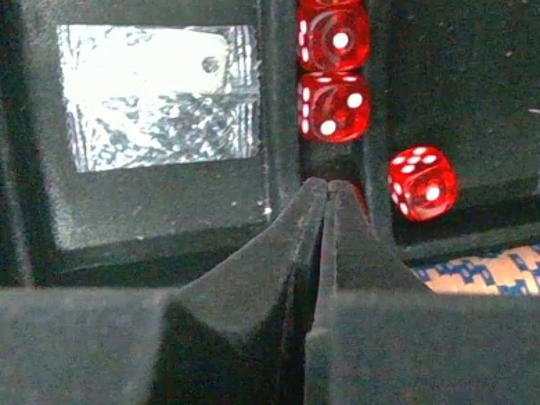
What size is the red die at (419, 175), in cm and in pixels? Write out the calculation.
Actual span ~ 2.3 cm
Edges: (410, 149), (433, 217)
Span in pixels = sqrt((433 - 410)**2 + (217 - 149)**2) = 72 px
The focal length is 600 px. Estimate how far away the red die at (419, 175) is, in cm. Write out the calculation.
Distance from the camera = focal length * actual span / span in pixels = 600 * 2.3 / 72 = 19.2 cm
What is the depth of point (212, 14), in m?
0.17
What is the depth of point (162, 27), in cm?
16.4
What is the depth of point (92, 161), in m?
0.17
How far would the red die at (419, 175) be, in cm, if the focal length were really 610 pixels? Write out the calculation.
Distance from the camera = focal length * actual span / span in pixels = 610 * 2.3 / 72 = 19.5 cm
